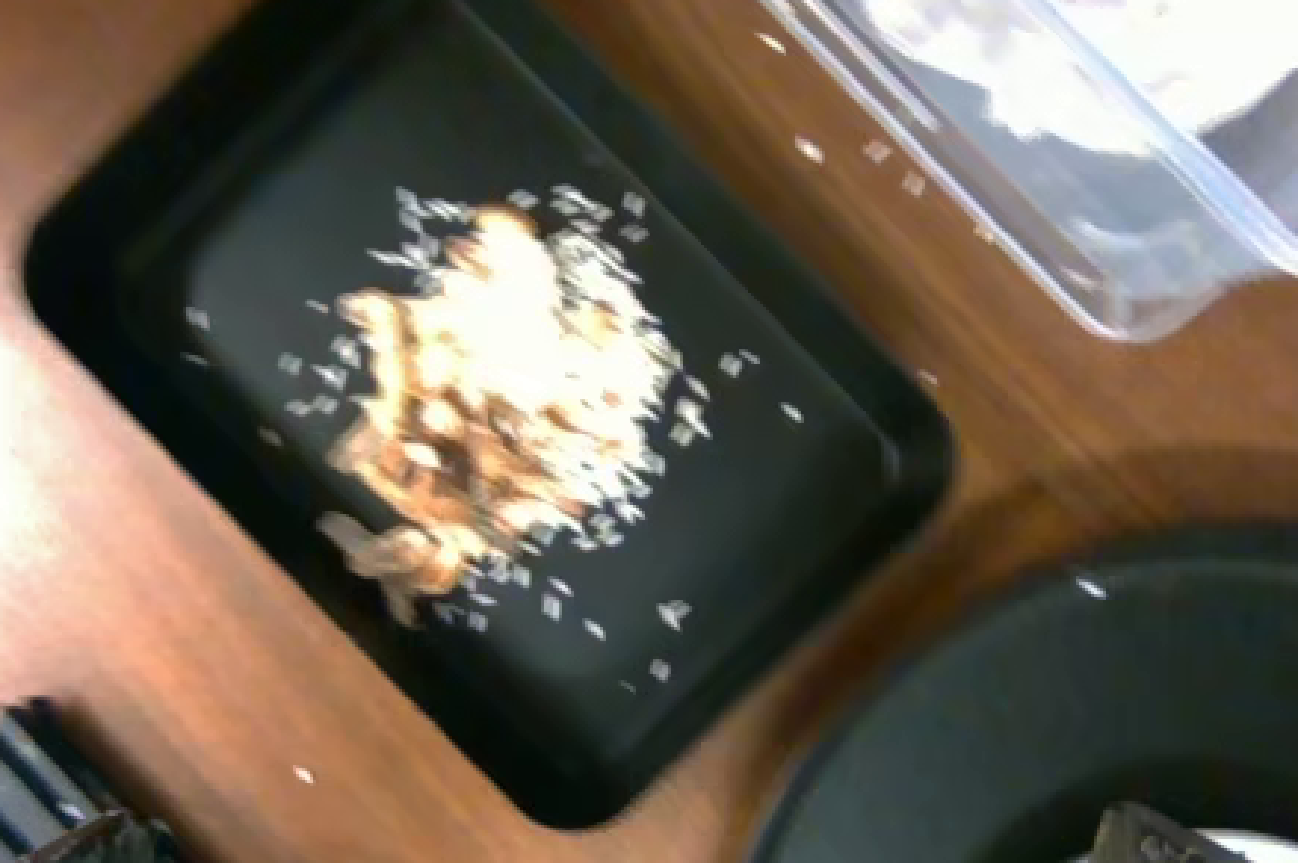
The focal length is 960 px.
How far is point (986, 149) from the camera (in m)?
0.33
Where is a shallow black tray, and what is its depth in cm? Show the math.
Position in the image: (376, 90)
Opposite edges: (199, 68), (777, 657)
Apparent size = sqrt((777 - 199)^2 + (657 - 68)^2) = 825 px
Physical size ≈ 27.7 cm
Depth = focal length * physical size / apparent size = 960 * 27.7 / 825 = 32.2 cm
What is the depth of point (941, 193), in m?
0.34
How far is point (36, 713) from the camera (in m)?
0.35
